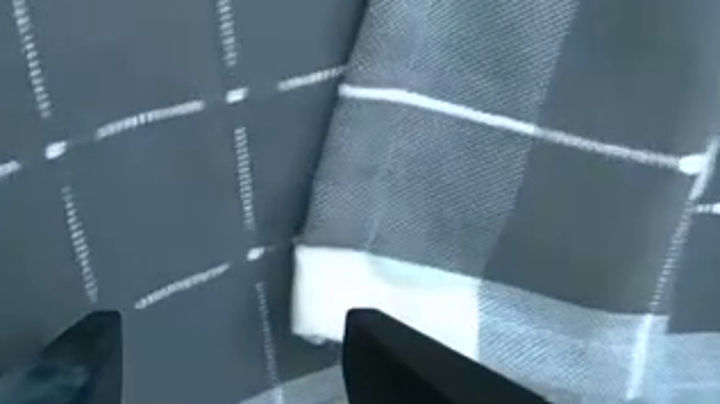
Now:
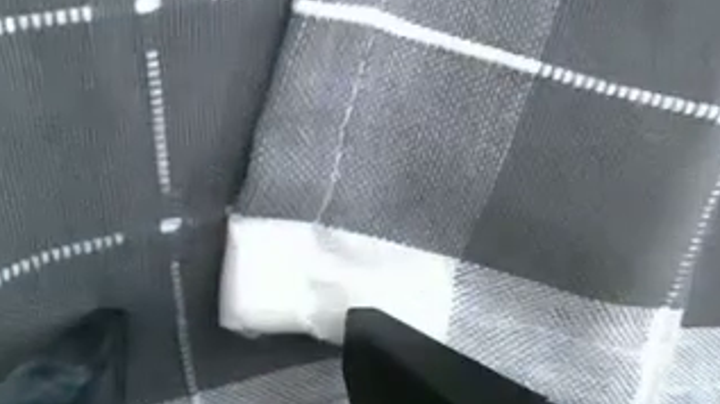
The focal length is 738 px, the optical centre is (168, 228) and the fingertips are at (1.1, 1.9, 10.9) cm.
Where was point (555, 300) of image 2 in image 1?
[559, 310]
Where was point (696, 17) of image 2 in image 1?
[651, 90]
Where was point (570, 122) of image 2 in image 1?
[562, 171]
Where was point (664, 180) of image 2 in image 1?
[639, 214]
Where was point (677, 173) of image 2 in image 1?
[650, 209]
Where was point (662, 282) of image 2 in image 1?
[644, 294]
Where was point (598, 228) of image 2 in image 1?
[590, 252]
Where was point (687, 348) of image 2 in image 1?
[686, 351]
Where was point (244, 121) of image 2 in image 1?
[305, 174]
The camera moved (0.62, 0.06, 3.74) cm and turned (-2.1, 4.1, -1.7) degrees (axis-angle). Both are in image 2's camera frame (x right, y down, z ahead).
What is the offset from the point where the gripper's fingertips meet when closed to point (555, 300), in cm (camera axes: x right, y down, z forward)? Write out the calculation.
Match in image 1: (559, 310)
Lens distortion: small
Corrected for the turn = (559, 310) rotated by (2.1, -4.1, 1.7) degrees = (490, 291)
Shift in x = 490 − 555 = -65 px
Pixels from centre = 490 − 168 = 322 px
Depth = (focal length × move right − pixels from centre × move ahead) ÷ shift = (738 × 0.62 − 322 × 3.74) ÷ (-65) = (457.56 − 1204.28) ÷ (-65) = -746.72 ÷ (-65) = 11.5 cm
Right of the camera = (x − centre x) × depth ÷ focal length = (555 − 168) × 11.5 ÷ 738 = 6.0 cm
Down from the camera = (y − centre y) × depth ÷ focal length = (300 − 228) × 11.5 ÷ 738 = 1.1 cm
From the fingertips = (right, down, depth) − fingertips = (6.0, 1.1, 11.5) − (1.1, 1.9, 10.9) = (4.9, -0.8, 0.6) cm
Is that point where the fingertips would close? maybe
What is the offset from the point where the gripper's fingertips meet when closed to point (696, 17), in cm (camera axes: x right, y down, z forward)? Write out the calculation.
Match in image 1: (651, 90)
Lens distortion: small
Corrected for the turn = (651, 90) rotated by (2.1, -4.1, 1.7) degrees = (586, 81)
Shift in x = 586 − 696 = -110 px
Pixels from centre = 586 − 168 = 418 px
Depth = (focal length × move right − pixels from centre × move ahead) ÷ shift = (738 × 0.62 − 418 × 3.74) ÷ (-110) = (457.56 − 1563.32) ÷ (-110) = -1105.76 ÷ (-110) = 10.1 cm
Right of the camera ≈ 7.4 cm
Down from the camera ≈ -2.9 cm
From the fingertips = (right, down, depth) − fingertips = (7.4, -2.9, 10.1) − (1.1, 1.9, 10.9) = (6.3, -4.8, -0.8) cm
Is that point where the fingertips would close? no
